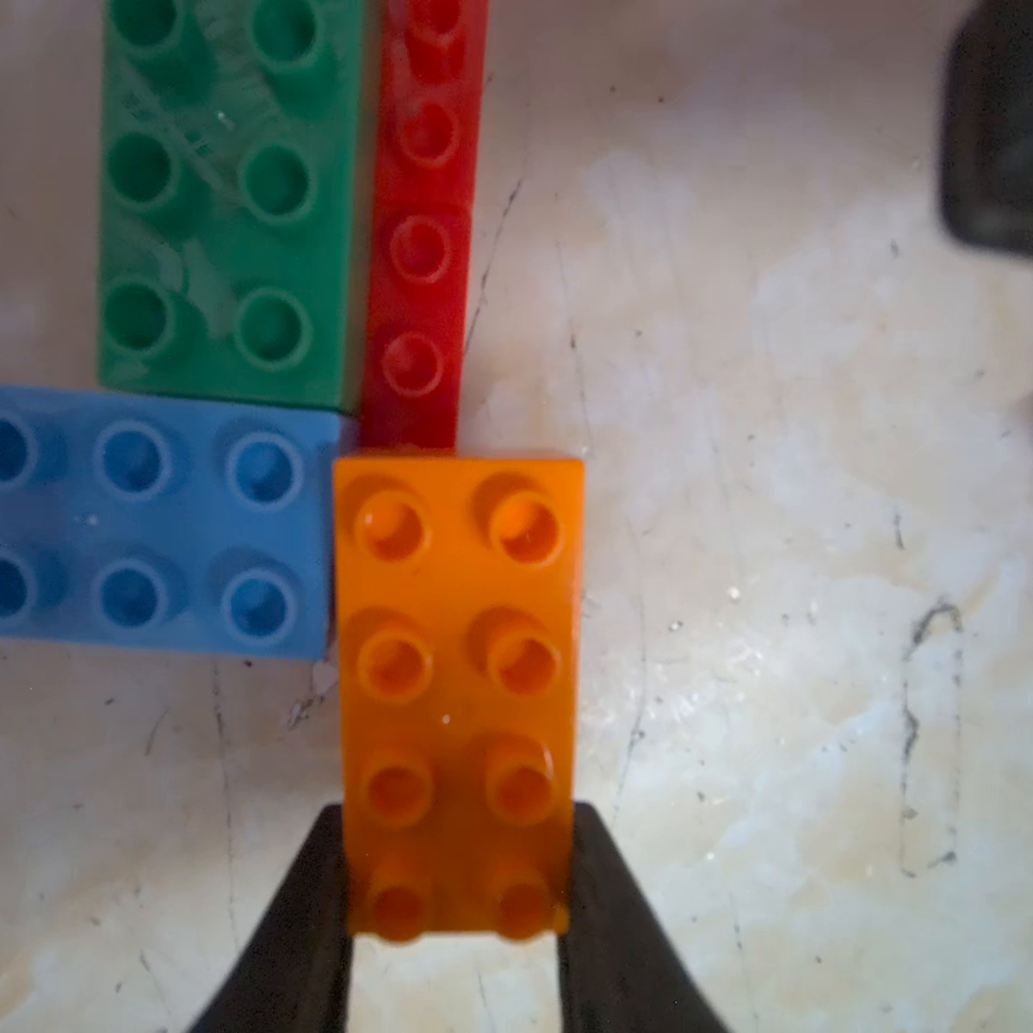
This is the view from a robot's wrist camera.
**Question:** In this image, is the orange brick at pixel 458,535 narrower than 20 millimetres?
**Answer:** Nope

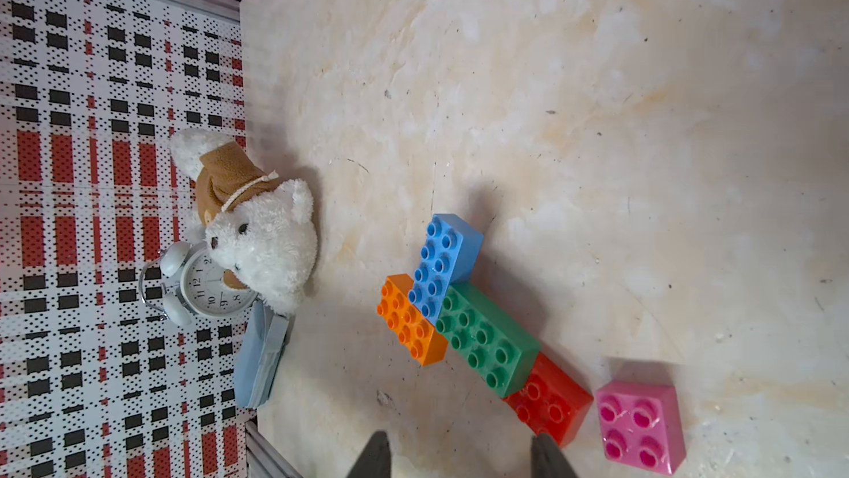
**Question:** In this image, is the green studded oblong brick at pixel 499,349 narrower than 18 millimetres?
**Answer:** Nope

